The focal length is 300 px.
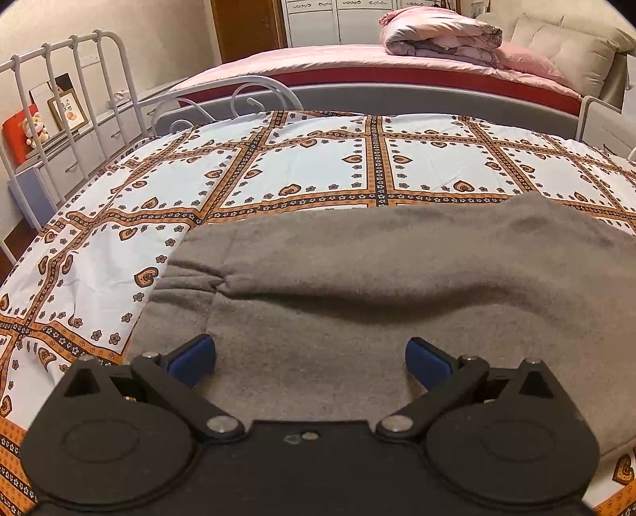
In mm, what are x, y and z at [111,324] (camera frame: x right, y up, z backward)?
(-173, -48, -211)

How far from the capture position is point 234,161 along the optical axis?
0.407 meters

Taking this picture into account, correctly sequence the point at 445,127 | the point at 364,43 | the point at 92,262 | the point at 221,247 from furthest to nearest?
the point at 364,43 → the point at 445,127 → the point at 92,262 → the point at 221,247

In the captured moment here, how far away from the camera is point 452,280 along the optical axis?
166 mm

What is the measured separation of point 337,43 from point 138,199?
3.542 m

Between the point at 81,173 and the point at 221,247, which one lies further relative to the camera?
the point at 81,173

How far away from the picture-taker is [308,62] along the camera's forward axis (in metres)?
0.929

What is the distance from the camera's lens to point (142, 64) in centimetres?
205.2

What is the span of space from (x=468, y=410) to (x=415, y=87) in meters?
1.069

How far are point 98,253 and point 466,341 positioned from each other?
36.9cm

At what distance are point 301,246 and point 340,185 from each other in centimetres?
15.6

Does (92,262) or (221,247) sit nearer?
(221,247)

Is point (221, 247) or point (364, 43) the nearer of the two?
point (221, 247)

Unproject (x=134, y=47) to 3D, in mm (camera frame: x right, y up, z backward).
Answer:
(-1717, 2169, -1869)

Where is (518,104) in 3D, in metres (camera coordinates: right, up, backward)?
(0.780, 0.622, -0.778)

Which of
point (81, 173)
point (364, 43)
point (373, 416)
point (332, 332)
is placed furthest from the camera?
point (364, 43)

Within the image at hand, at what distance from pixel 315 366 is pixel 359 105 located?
1.002 meters

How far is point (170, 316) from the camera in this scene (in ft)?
0.493

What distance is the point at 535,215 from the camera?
0.212 meters

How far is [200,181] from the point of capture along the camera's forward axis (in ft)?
1.226

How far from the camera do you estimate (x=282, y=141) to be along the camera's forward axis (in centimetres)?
44.3

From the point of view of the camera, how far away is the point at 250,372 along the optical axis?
0.139 metres

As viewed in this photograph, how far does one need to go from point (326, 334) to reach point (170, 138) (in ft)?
1.984
